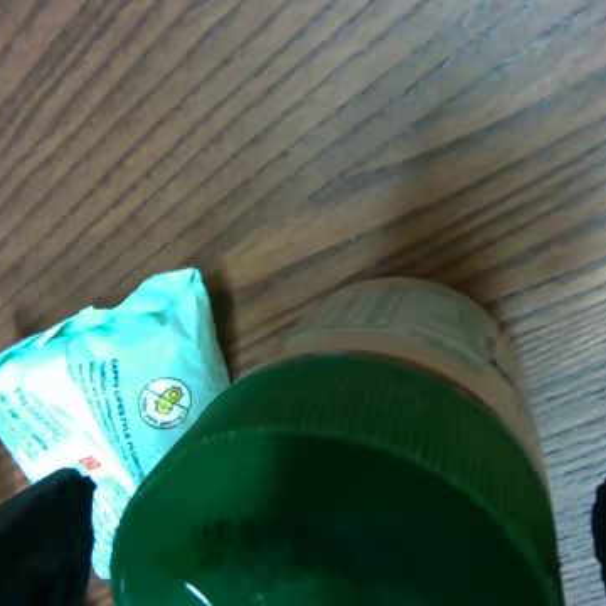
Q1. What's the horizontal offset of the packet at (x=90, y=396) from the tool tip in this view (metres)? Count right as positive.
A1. -0.07

